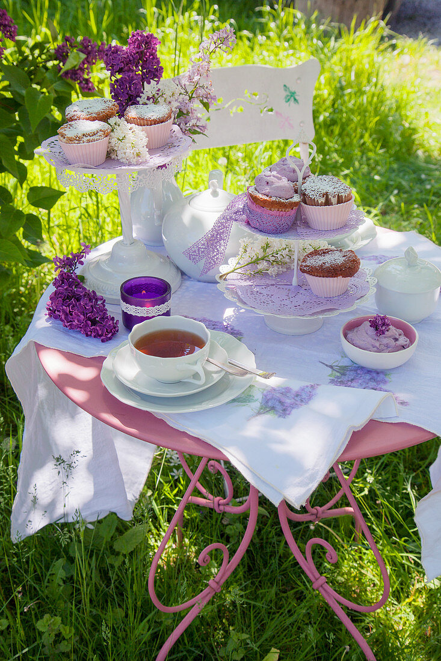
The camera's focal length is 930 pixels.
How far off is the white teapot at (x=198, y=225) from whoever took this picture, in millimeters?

Its depth is about 1381 millimeters.

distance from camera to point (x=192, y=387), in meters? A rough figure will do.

The depth is 1.15 meters.

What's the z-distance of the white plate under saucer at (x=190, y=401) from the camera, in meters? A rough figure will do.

Roughly 1.15 meters from the viewpoint.

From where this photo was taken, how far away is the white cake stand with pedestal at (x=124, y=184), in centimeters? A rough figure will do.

Approximately 132 centimeters.

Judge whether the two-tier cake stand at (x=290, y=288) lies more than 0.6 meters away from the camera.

yes

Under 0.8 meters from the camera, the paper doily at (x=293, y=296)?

no

